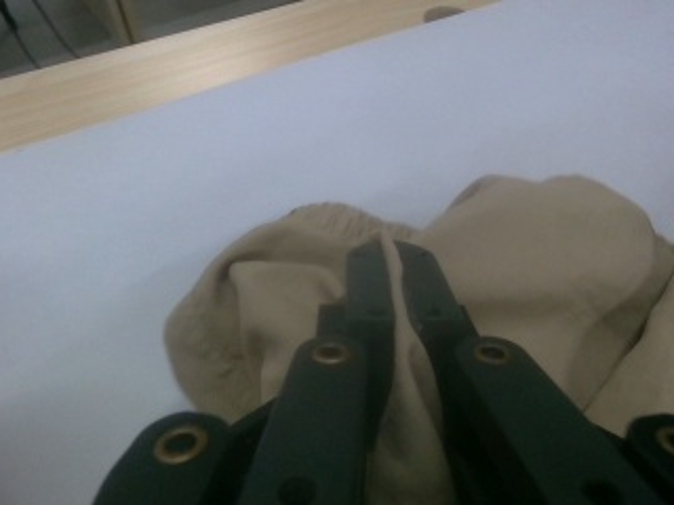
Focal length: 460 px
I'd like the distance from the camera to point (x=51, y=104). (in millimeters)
311
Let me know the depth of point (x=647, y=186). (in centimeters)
28.9
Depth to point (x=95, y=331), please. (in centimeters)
20.7
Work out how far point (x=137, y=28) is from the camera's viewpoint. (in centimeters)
135.8
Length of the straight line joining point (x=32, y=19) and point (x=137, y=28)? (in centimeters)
33.1
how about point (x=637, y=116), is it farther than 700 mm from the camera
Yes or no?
no
